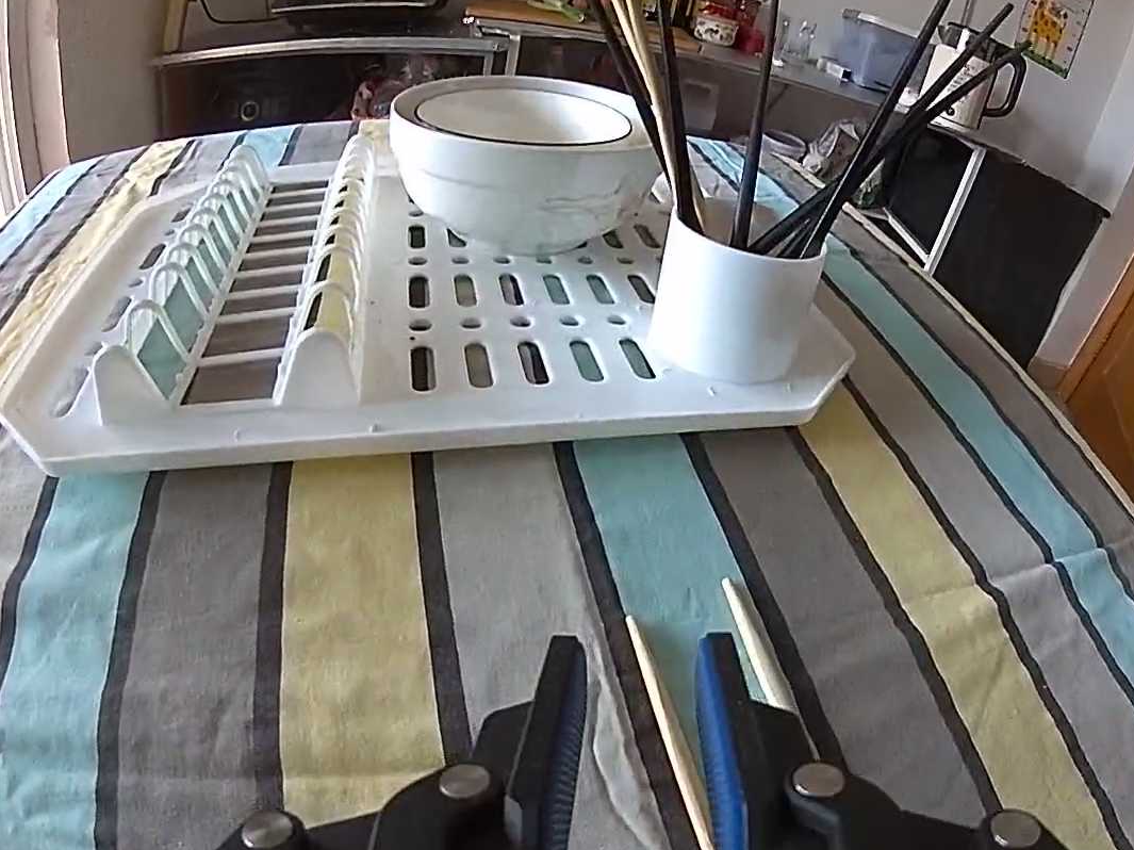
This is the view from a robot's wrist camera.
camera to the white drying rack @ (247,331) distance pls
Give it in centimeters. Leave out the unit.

24.9

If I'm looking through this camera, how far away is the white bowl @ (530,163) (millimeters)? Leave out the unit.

264

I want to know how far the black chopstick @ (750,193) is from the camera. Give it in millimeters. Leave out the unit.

276

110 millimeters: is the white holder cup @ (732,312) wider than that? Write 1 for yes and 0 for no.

0

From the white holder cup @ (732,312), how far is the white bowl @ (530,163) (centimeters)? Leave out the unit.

11.3

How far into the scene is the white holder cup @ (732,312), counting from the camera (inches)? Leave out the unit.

10.0

